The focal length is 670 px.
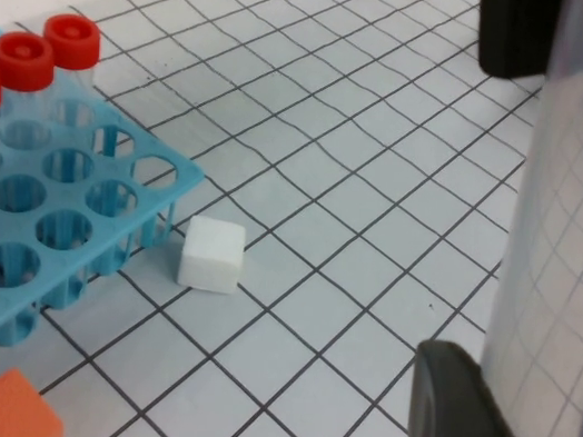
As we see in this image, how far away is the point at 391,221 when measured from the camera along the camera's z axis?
476mm

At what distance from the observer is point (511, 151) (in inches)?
22.95

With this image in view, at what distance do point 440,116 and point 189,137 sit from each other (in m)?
0.233

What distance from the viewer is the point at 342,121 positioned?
1.819 feet

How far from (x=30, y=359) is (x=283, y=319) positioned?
0.446 ft

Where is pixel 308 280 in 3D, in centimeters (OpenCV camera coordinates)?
(1.1, 3.8, 41.4)

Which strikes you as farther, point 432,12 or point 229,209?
point 432,12

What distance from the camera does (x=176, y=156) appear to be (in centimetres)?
38.9

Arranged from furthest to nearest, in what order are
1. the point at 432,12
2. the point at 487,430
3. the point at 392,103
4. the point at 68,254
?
the point at 432,12, the point at 392,103, the point at 68,254, the point at 487,430

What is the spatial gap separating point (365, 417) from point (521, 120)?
376 mm

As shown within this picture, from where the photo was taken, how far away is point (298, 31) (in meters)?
0.653

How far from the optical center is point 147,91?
51.8 cm

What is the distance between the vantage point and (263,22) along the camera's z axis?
25.53 inches

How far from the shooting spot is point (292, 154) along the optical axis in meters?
0.505

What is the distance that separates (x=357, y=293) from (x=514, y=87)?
36.0 centimetres

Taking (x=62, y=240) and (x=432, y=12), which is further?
(x=432, y=12)

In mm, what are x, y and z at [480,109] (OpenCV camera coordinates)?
(171, -99, 625)

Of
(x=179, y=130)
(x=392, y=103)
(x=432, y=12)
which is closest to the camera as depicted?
(x=179, y=130)

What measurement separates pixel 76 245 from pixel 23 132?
0.208 feet

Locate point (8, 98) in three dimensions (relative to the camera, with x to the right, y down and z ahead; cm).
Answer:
(-13.9, -5.9, 33.1)

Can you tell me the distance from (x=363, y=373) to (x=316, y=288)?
0.204 ft

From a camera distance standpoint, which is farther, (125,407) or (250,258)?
(250,258)

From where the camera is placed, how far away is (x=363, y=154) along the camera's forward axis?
52.8 cm
